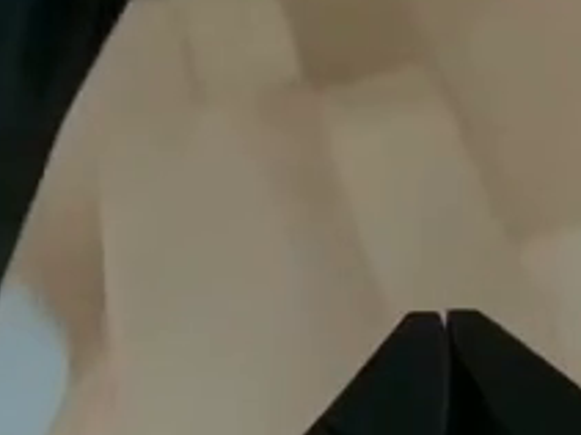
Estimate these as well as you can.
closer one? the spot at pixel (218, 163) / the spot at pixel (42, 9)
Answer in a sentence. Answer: The nearer one is the spot at pixel (42, 9).
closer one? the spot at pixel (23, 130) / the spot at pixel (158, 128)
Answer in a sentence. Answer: The nearer one is the spot at pixel (23, 130).
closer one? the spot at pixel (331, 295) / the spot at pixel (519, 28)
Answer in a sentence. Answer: The nearer one is the spot at pixel (331, 295).
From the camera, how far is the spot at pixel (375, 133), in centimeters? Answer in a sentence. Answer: It's 33.3 centimeters away.
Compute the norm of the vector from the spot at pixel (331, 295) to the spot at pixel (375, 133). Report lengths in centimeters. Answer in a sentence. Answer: It's about 7.2 centimeters.
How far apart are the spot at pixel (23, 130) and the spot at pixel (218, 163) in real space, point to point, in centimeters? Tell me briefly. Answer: Just about 19.4 centimeters.
